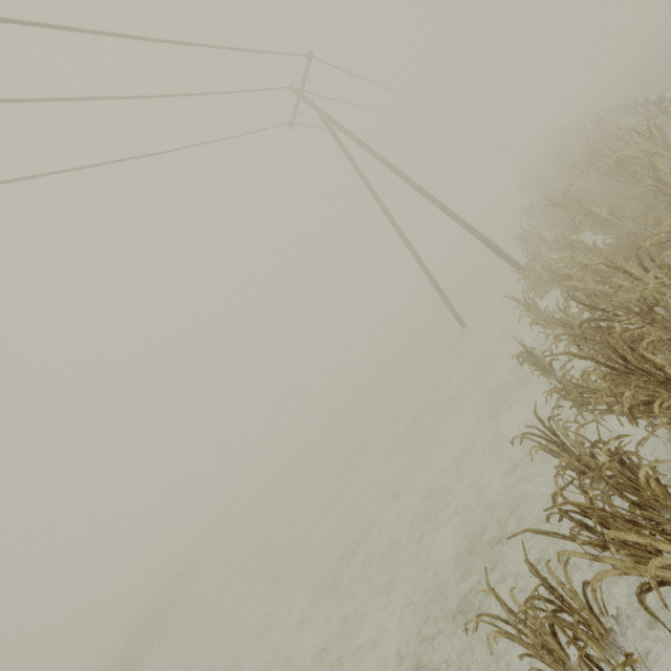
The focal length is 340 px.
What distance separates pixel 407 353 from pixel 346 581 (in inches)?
760

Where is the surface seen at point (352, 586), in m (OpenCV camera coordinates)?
(0.46, 6.75, 9.02)

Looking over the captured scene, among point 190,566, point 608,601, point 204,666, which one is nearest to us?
point 608,601

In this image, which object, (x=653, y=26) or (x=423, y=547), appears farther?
(x=653, y=26)

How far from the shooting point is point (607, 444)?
110 inches

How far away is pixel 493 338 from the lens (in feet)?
43.9

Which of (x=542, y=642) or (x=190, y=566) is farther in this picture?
(x=190, y=566)

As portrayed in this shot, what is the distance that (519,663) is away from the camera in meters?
4.34

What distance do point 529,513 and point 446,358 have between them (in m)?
11.3

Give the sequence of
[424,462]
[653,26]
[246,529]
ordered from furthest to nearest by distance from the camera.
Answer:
[653,26], [246,529], [424,462]

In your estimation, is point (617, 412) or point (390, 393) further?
point (390, 393)

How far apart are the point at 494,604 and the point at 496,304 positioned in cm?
1334

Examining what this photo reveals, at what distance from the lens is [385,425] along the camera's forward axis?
17.2 meters

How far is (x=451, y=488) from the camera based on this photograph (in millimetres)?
8477

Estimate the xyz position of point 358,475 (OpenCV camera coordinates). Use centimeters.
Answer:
(102, 634, 1519)

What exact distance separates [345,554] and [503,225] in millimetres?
32632

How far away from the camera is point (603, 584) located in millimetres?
4184

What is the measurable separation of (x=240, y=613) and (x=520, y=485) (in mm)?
14855

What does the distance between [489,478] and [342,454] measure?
13643 millimetres

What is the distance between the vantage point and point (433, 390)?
1492 centimetres

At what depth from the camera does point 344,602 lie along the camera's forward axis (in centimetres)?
881
